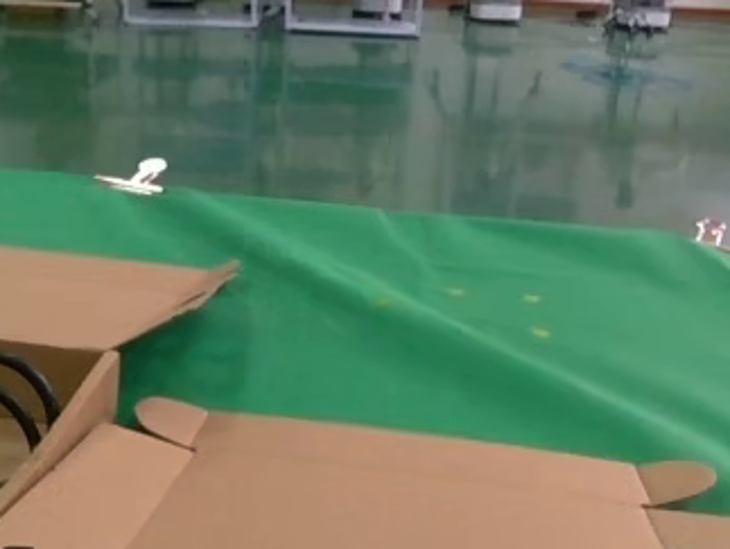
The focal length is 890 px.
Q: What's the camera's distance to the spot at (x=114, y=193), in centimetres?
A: 85 centimetres
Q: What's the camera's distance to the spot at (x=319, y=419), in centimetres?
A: 53 centimetres
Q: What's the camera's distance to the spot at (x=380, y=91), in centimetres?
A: 411 centimetres
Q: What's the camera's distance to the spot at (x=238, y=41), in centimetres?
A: 495 centimetres
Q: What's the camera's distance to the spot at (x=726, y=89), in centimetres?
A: 449 centimetres
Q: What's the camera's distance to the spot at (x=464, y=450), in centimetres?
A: 50 centimetres
